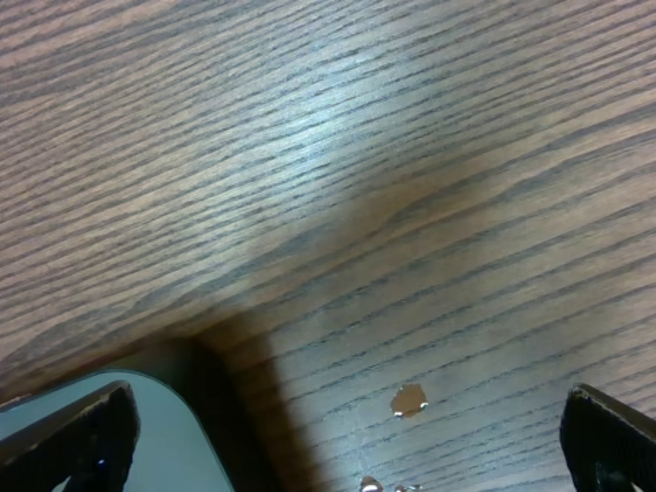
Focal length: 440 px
true distance the spot at pixel (476, 194) to the spot at pixel (405, 436) (centimeters): 10
estimated depth of the spot at pixel (476, 194) (centimeters): 15
estimated depth of the spot at pixel (310, 227) (centimeters): 16
